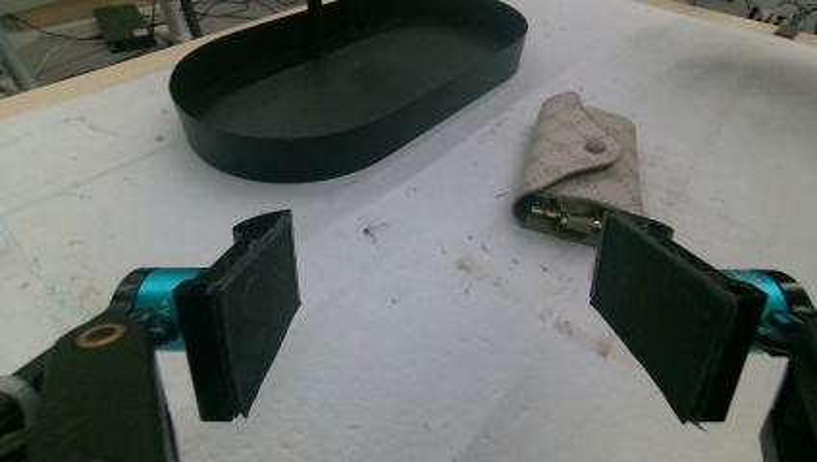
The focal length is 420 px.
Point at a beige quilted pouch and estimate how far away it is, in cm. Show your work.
Location: (580, 181)
Endpoints: (529, 155), (639, 185)
Span in pixels = √((639 − 529)² + (185 − 155)²) = 114 px
True span ≈ 5.8 cm
Distance = focal length × true span / span in pixels = 420 × 5.8 / 114 = 21.4 cm
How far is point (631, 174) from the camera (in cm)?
22.3
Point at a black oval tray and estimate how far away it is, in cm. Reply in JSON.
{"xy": [313, 91], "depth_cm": 30.9}
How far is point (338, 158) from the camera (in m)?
0.234
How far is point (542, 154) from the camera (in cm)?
22.5
